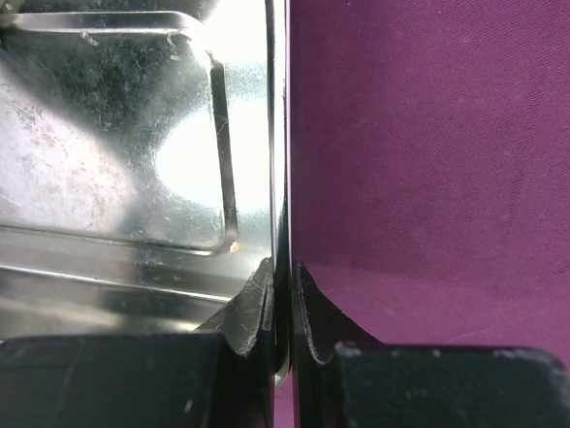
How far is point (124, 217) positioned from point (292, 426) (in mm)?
150

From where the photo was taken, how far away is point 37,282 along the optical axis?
18.5cm

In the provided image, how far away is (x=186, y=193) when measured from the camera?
14.9 centimetres

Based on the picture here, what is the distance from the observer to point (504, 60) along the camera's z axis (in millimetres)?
108

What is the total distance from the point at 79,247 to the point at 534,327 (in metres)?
0.197

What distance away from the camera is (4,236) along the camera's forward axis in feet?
0.588

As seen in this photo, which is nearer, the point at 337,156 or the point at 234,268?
the point at 337,156

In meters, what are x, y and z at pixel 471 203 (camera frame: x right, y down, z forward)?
(0.064, -0.004, 0.130)

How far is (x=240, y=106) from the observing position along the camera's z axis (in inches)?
5.07

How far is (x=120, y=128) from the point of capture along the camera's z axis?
0.464ft

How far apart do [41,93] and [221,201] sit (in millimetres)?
77

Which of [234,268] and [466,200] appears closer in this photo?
[466,200]

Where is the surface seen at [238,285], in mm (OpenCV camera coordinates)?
(-20, 31, 166)

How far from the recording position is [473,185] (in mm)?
127

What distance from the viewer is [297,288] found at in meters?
0.108

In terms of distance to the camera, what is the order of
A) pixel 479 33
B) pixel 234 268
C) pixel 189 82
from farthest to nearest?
pixel 234 268, pixel 189 82, pixel 479 33

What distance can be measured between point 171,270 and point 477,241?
126mm

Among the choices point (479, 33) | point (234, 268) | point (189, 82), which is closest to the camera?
point (479, 33)

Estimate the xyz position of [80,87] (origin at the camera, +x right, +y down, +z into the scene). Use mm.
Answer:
(-73, -45, 137)

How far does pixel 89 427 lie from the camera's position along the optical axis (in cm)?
2.9

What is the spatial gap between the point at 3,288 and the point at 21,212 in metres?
0.045

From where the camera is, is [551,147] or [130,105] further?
[130,105]

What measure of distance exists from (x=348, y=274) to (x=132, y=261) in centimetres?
9.6
